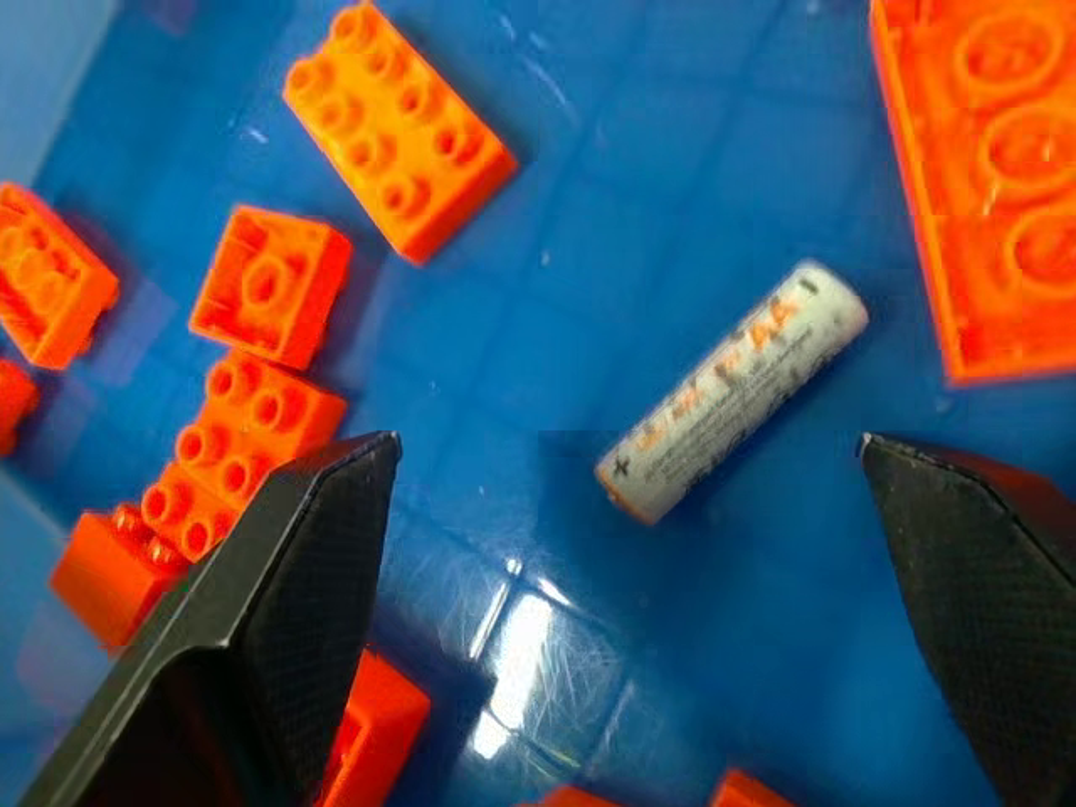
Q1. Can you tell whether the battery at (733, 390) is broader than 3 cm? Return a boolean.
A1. False

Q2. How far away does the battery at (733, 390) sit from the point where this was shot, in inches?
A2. 4.2 in.

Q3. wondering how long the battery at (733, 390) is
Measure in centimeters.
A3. 5.1 cm.

